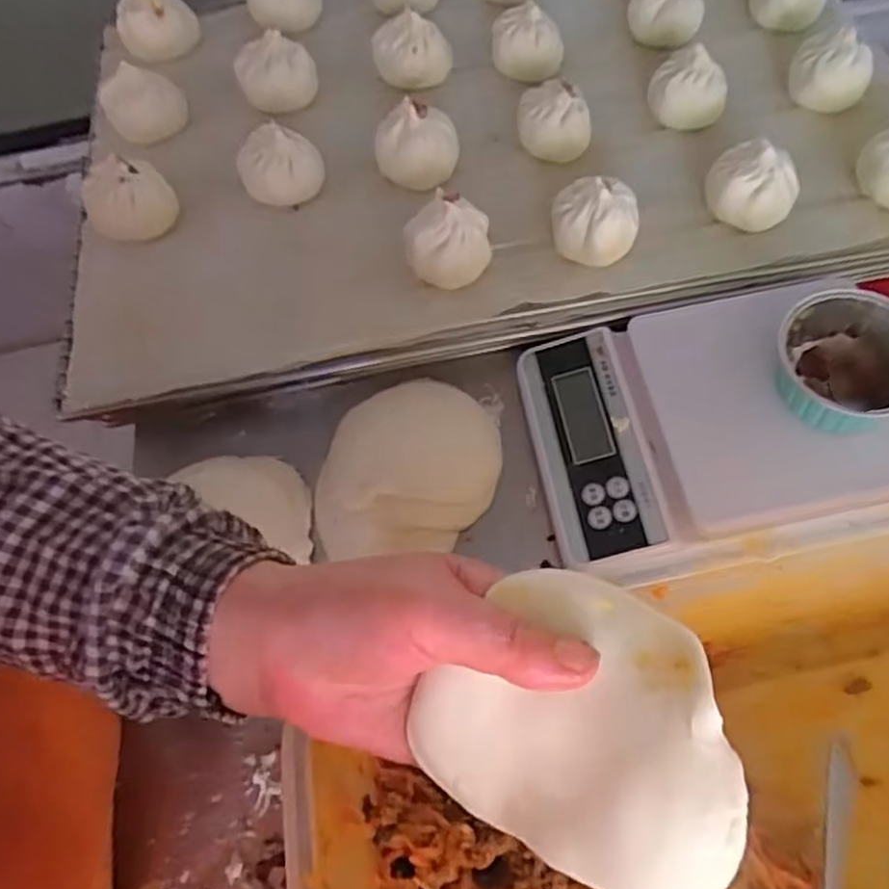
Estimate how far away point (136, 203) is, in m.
0.45
